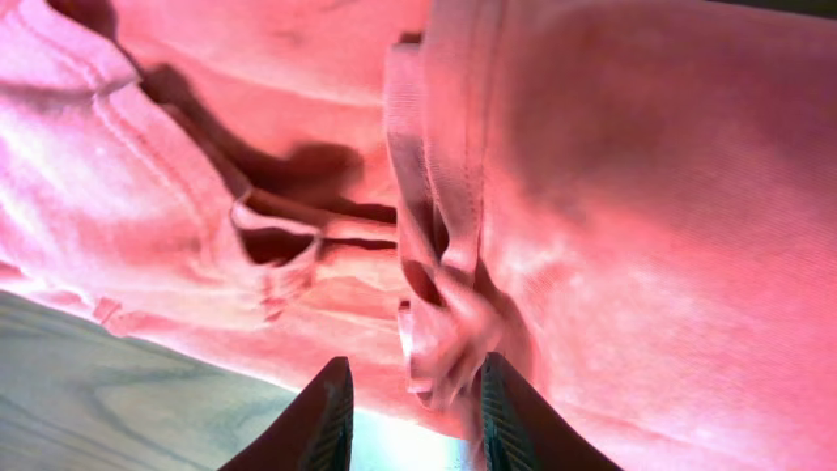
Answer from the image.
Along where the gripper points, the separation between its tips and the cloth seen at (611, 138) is 49 millimetres.
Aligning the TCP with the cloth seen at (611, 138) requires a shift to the right.
